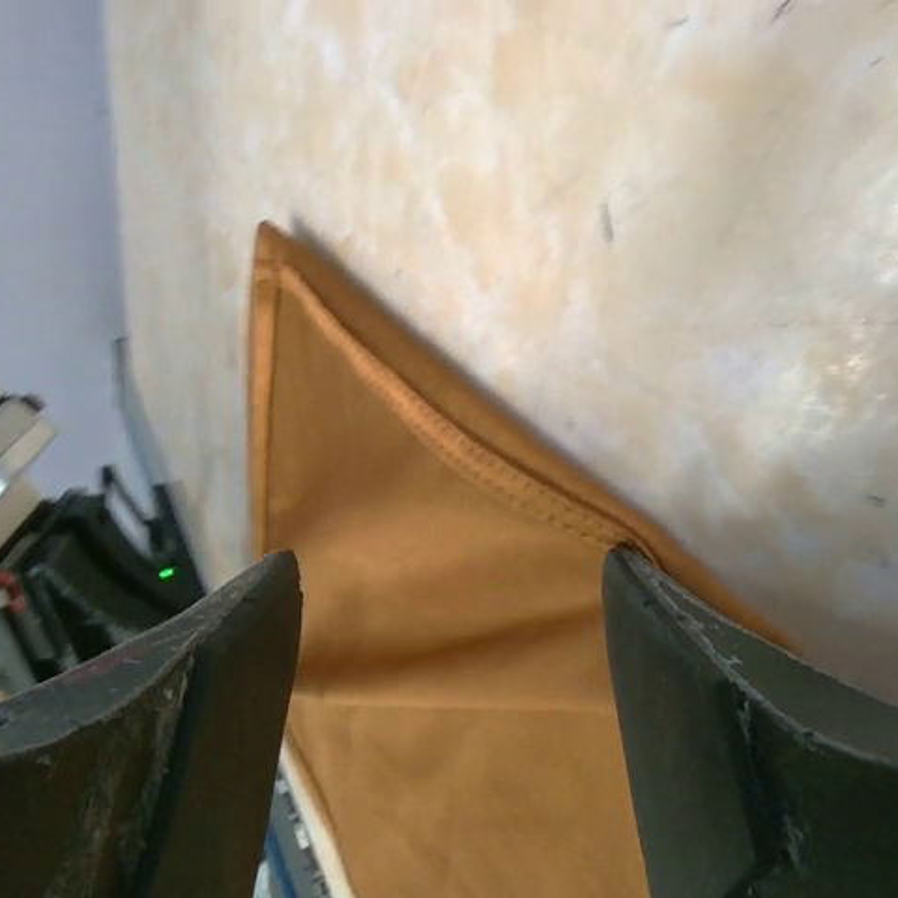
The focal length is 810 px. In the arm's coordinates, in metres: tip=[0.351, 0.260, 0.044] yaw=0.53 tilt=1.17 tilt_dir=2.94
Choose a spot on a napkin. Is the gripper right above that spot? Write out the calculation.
Napkin: at (429, 637)
Where the gripper would land: (572, 543)
Gap right in the picture ≈ -0.067 m
Gap up in the picture ≈ -0.048 m
Picture right, in the arm's axes = (cos(yaw), sin(yaw)) = (cos(0.53), sin(0.53)) = (0.863, 0.506)
Picture up, in the arm's axes = (-sin(yaw), cos(yaw)) = (-0.506, 0.863)
Move = gap right × picture right + gap up × picture up = -0.067 × (0.863, 0.506) + (-0.048) × (-0.506, 0.863) = (-0.034, -0.075) m
Target = tip + move = (0.351, 0.260) + (-0.034, -0.075) = (0.317, 0.185) m
Length of the move = √((-0.034)² + (-0.075)²) = 0.082 m
Lined up (within 0.02 m)? 0.082 ≥ 0.02, so no
